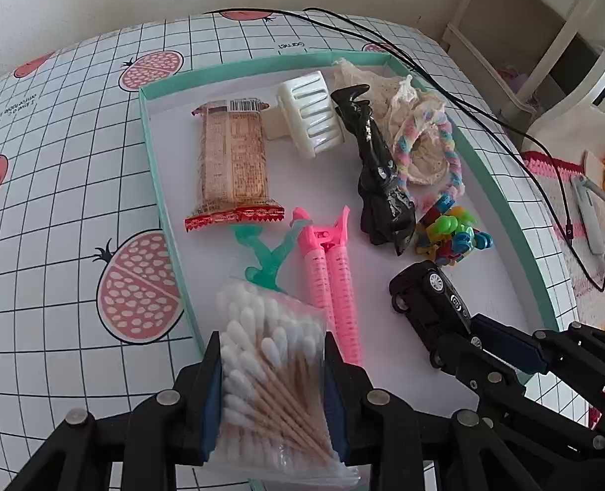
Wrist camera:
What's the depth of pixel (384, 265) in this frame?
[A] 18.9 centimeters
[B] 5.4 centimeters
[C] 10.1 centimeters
[A] 18.9 centimeters
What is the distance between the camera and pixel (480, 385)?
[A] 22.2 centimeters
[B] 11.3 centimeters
[B] 11.3 centimeters
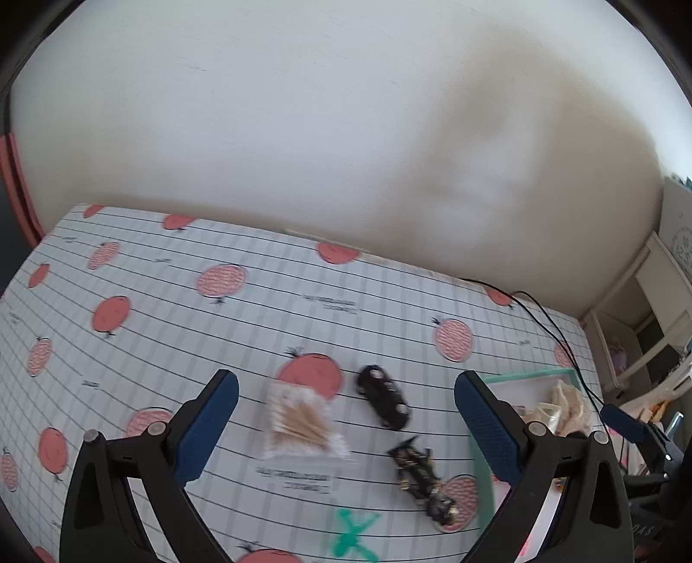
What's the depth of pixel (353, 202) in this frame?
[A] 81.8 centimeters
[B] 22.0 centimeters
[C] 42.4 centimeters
[C] 42.4 centimeters
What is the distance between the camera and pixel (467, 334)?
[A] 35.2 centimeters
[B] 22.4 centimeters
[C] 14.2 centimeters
[A] 35.2 centimeters
